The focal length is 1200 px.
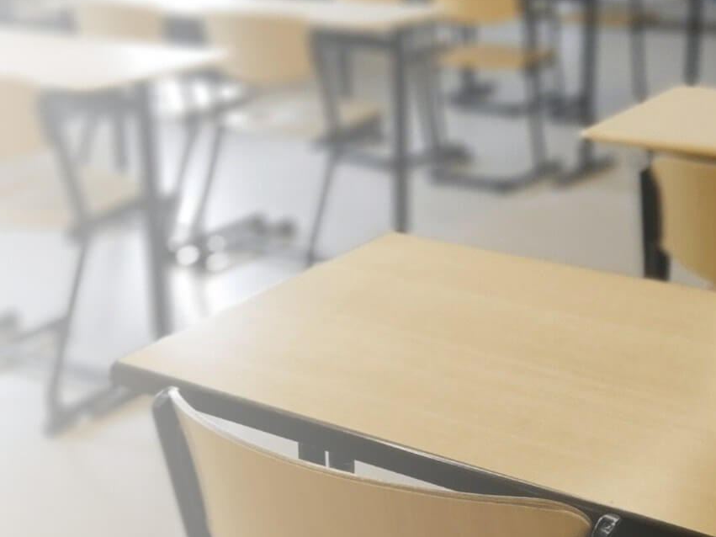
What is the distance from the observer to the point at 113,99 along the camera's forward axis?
2.81 metres

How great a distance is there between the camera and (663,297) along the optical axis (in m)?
1.30

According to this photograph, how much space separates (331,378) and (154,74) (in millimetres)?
1596

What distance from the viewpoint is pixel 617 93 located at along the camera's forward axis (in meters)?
5.70

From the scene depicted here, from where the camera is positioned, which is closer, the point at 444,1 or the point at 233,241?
the point at 233,241

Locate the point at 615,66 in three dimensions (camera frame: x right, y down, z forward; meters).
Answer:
(1.38, -1.08, 6.36)

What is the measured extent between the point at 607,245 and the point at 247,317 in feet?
8.07

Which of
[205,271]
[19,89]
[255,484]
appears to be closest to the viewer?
[255,484]

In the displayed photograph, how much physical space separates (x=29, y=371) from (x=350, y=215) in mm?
1374

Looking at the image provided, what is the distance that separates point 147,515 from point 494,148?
2805 millimetres

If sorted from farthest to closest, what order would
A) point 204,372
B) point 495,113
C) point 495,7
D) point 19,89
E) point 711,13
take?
point 711,13, point 495,113, point 495,7, point 19,89, point 204,372

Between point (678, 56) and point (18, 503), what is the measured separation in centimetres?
521

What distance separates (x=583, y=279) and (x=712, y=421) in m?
0.35

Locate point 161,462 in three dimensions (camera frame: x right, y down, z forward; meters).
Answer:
(-0.39, 0.38, 2.40)

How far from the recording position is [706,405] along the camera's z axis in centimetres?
106

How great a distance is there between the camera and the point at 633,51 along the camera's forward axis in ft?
19.7

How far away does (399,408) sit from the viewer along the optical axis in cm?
107

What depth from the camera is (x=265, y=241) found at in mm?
3627

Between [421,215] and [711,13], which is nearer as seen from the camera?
[421,215]

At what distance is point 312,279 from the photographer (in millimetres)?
1376

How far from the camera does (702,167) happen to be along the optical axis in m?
1.69

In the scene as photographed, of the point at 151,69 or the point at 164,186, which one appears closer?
the point at 151,69

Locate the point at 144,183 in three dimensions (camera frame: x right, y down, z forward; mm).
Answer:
(-473, -188, 2650)
